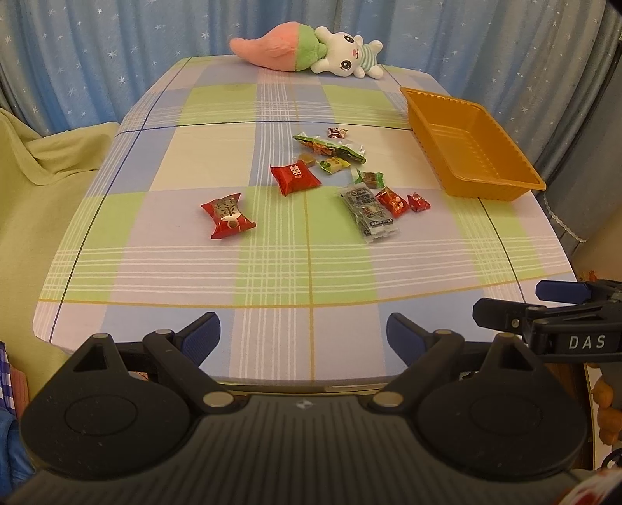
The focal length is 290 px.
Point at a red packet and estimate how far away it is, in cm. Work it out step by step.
Location: (387, 197)
Edges: (381, 189), (403, 212)
Size in pixels = sqrt((403 - 381)**2 + (212 - 189)**2) = 32 px
Actual size ~ 4.2 cm
Depth = focal length * actual size / size in pixels = 290 * 4.2 / 32 = 38.1 cm
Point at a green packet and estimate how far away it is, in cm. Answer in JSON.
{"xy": [322, 146], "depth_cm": 41.6}
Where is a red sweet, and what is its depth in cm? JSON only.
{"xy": [292, 178], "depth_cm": 36.3}
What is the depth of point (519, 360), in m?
0.069
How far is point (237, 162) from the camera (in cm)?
41.3
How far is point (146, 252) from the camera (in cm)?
31.1
